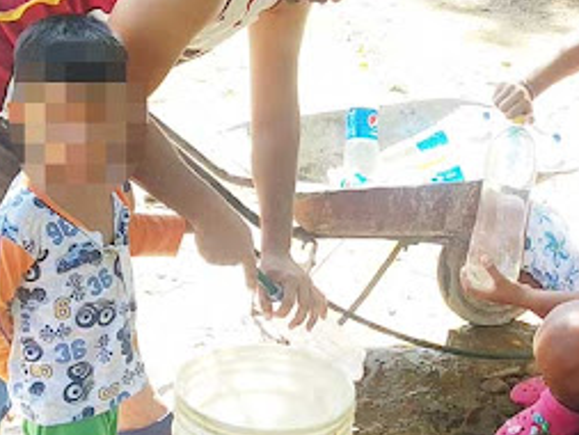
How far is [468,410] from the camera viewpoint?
10.6 feet

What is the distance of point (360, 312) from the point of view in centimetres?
390

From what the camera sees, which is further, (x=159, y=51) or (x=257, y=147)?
(x=257, y=147)

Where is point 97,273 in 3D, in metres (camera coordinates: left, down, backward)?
(0.37, 0.11, -2.09)

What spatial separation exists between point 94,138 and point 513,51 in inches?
209

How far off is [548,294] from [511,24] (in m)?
5.00

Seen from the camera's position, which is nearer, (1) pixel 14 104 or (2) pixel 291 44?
(1) pixel 14 104

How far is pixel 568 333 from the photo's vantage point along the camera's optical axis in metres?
2.47

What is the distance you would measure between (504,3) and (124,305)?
20.5ft

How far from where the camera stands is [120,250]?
7.14 ft

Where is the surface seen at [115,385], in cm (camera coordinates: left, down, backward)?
(34, 33, -216)

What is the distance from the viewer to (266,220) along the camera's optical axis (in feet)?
8.60

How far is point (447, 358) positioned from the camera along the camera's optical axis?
3.52 m

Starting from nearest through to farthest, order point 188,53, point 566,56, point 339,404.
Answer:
point 339,404 → point 188,53 → point 566,56

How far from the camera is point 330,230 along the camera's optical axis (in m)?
2.91

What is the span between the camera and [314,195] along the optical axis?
2.85 meters

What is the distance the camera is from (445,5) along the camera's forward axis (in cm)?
779

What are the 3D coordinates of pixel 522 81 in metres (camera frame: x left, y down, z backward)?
(-0.67, -0.39, -3.04)

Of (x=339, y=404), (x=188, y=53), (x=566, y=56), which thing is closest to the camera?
(x=339, y=404)

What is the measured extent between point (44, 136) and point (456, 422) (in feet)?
5.66

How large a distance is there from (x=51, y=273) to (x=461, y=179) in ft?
4.55

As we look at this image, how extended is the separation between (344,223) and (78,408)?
102 centimetres
